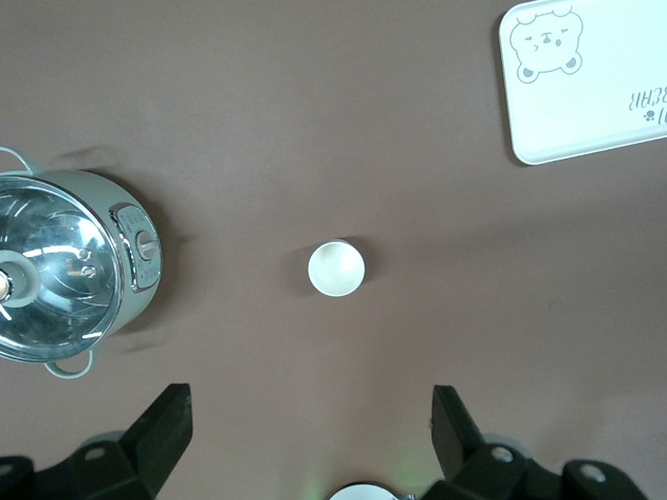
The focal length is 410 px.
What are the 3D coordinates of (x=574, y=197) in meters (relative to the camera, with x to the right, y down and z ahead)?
(0.370, -0.081, 0.621)

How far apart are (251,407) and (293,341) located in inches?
5.56

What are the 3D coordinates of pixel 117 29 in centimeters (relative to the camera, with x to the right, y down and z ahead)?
(-30.3, -31.1, 57.7)

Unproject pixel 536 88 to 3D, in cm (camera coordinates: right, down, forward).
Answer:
(29.4, -23.4, 58.7)

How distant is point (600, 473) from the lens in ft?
0.30

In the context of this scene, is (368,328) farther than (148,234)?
Yes

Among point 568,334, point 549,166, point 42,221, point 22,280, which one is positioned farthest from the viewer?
point 568,334

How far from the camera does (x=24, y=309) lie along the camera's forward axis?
0.56m

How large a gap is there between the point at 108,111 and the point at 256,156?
8.83 inches

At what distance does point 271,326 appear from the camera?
66.4 cm

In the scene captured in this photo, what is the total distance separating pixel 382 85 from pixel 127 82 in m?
0.37

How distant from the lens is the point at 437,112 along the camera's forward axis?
598 millimetres

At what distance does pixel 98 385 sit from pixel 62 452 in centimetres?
15.2

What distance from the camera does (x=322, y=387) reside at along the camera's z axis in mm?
685

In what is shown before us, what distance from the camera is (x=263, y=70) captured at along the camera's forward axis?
58.7 cm

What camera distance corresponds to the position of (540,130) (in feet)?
1.97

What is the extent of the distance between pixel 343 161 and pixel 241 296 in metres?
0.27

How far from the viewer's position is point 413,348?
67.1cm

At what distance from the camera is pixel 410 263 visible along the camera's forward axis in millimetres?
643

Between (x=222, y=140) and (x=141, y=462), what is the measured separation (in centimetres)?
55.0

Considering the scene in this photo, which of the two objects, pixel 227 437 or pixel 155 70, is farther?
pixel 227 437

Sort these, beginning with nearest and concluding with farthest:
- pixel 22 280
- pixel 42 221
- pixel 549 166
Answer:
pixel 22 280 → pixel 42 221 → pixel 549 166
